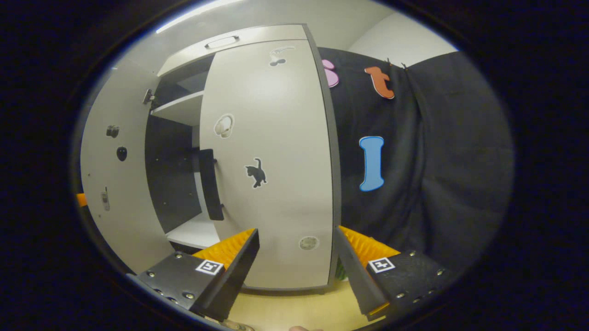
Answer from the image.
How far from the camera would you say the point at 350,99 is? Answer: 23.8 inches
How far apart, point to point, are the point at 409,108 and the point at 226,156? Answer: 36.8 inches
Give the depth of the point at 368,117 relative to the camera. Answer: 24.3 inches
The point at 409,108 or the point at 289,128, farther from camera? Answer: the point at 409,108
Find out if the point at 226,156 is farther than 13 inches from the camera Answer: no
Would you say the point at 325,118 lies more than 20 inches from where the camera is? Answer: no
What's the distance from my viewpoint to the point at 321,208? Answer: 10.5 inches
